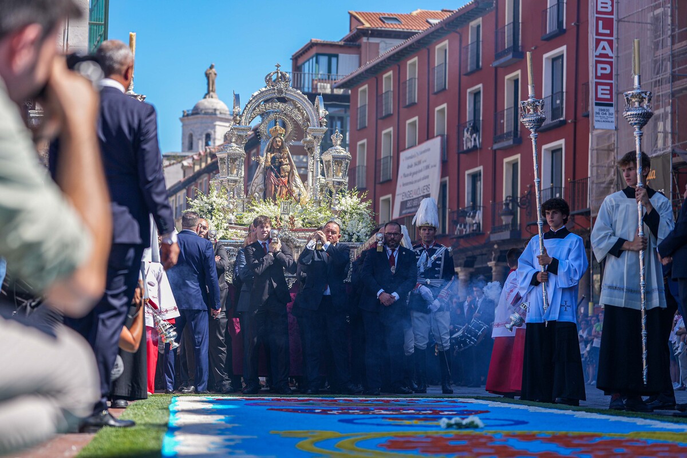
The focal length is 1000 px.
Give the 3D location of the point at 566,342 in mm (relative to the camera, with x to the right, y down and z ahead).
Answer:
(2042, 1035, 9164)

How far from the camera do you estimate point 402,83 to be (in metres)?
47.5

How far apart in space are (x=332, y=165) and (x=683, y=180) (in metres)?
8.62

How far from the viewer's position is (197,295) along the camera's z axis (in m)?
11.3

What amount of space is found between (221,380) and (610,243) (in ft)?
17.5

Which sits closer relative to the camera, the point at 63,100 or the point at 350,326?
the point at 63,100

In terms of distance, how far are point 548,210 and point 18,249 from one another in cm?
852

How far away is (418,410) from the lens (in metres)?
7.39

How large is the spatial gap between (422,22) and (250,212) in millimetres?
40614

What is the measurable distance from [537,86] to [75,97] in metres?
34.2

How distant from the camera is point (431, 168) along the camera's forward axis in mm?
41125

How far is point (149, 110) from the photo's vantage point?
18.7 ft

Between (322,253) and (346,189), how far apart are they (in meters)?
7.41

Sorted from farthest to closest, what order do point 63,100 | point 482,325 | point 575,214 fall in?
point 575,214, point 482,325, point 63,100

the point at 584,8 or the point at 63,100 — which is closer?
the point at 63,100

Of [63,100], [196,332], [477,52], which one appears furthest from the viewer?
[477,52]

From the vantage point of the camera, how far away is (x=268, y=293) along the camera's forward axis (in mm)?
11789

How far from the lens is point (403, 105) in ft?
155

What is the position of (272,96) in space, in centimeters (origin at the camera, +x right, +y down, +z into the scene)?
(-143, -266, 2011)

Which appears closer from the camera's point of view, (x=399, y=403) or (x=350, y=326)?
(x=399, y=403)

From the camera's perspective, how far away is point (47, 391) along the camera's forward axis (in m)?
1.87

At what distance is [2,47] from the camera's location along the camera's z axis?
1.81 m

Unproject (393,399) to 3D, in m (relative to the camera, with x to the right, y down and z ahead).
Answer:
(0.46, 1.57, 9.19)
